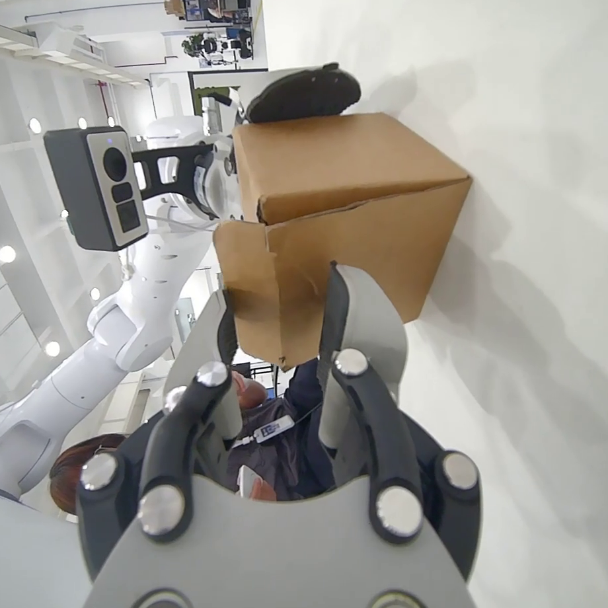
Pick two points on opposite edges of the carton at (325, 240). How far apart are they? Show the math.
Physical size ~ 9.3 cm
Edges: (216, 251), (453, 228)
Size in the image = sqrt((453 - 216)**2 + (251 - 228)**2) = 238 px
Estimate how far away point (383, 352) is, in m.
0.092
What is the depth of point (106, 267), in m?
6.139
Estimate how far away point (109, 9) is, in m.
4.257
